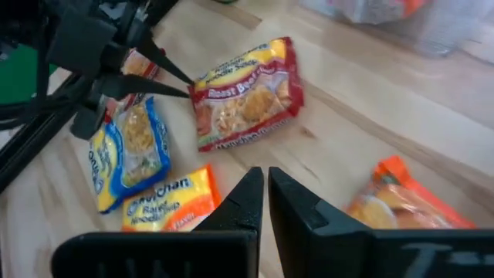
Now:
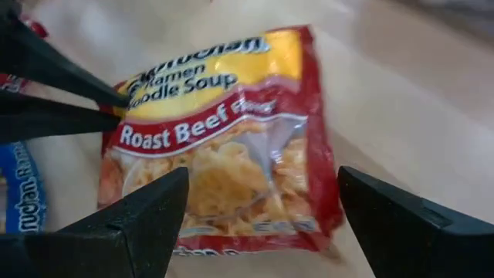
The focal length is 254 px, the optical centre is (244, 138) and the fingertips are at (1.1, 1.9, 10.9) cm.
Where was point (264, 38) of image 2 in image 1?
[268, 43]
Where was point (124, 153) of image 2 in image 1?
[211, 101]
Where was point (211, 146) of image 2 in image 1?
[252, 89]
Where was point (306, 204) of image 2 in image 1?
[288, 99]
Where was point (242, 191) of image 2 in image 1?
[264, 100]
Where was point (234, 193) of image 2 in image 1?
[261, 102]
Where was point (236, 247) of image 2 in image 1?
[263, 126]
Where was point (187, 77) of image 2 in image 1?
[235, 64]
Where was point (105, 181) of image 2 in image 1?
[200, 117]
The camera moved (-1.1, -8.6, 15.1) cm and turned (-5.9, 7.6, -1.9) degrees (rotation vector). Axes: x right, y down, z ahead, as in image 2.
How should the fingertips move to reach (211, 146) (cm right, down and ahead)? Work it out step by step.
Match in image 1: (252, 89)
Lens distortion: small
Without the rotation = (252, 89) rotated by (5.9, -7.6, 1.9) degrees = (220, 61)
Parallax in y = 61 - 146 = -85 px
Pixels from centre = 61 - 138 = -77 px
Depth = (focal length * move down - pixels from centre * move ahead) / parallax = (254 * (-8.6) - (-77) * 15.1) / (-85) = (-2184.4 - (-1162.7)) / (-85) = -1021.7 / (-85) = 12.0 cm
Right of the camera = (x - centre x) * depth / focal length = (211 - 244) * 12.0 / 254 = -1.6 cm
Down from the camera = (y - centre y) * depth / focal length = (146 - 138) * 12.0 / 254 = 0.4 cm
Offset = (right, down, depth) - fingertips = (-1.6, 0.4, 12.0) - (1.1, 1.9, 10.9) = (-2.7, -1.5, 1.1) cm
Between the fingers? no
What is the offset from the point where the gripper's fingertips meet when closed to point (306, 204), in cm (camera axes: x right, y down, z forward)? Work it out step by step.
Match in image 1: (288, 99)
Lens distortion: small
Without the rotation = (288, 99) rotated by (5.9, -7.6, 1.9) degrees = (256, 73)
Parallax in y = 73 - 204 = -131 px
Pixels from centre = 73 - 138 = -65 px
Depth = (focal length * move down - pixels from centre * move ahead) / parallax = (254 * (-8.6) - (-65) * 15.1) / (-131) = (-2184.4 - (-981.5)) / (-131) = -1202.9 / (-131) = 9.2 cm
Right of the camera = (x - centre x) * depth / focal length = (306 - 244) * 9.2 / 254 = 2.2 cm
Down from the camera = (y - centre y) * depth / focal length = (204 - 138) * 9.2 / 254 = 2.4 cm
Offset = (right, down, depth) - fingertips = (2.2, 2.4, 9.2) - (1.1, 1.9, 10.9) = (1.1, 0.5, -1.7) cm
Between the fingers? yes
